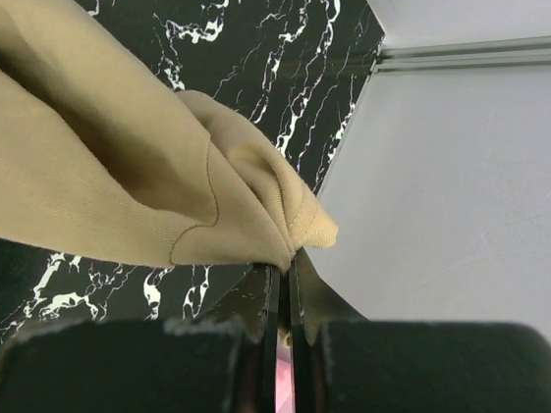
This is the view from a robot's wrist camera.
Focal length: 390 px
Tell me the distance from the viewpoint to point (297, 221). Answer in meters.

The depth is 0.129 meters.

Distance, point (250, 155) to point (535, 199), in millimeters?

Around 422 millimeters, point to point.

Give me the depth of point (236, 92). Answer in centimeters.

Its depth is about 41.8 centimeters.

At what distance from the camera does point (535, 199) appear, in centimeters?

It's 42.7 centimeters away.

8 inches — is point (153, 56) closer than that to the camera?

no

